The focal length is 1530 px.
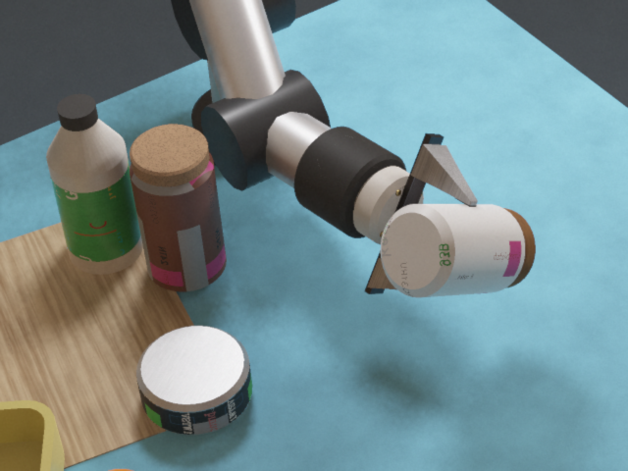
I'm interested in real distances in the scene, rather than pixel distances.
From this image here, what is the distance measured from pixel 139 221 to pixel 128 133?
8.20 inches

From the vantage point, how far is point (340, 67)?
1.45 m

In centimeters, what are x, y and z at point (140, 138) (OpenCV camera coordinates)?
(-13.4, -7.5, 118.3)

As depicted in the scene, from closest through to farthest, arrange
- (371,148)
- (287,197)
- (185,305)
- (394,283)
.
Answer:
(394,283)
(371,148)
(185,305)
(287,197)

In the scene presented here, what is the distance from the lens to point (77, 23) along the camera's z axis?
269.8 cm

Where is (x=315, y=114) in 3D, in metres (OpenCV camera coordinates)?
(0.001, -0.096, 1.209)

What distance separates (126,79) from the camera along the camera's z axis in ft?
8.44

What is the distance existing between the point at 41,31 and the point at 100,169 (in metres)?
1.56

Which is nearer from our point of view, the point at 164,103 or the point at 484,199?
the point at 484,199

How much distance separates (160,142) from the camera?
117.8 cm

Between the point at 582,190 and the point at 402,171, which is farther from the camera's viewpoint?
the point at 582,190

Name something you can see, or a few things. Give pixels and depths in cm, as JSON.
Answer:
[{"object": "jar", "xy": [456, 249], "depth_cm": 104.9}, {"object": "can", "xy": [194, 380], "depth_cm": 113.0}]

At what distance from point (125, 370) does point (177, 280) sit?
0.09 m

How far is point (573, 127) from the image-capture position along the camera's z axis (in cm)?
136.9

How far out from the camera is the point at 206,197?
118.4 cm

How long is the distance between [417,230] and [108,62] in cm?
163.3

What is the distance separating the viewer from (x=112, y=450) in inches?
44.61

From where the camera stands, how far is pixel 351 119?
1394 mm
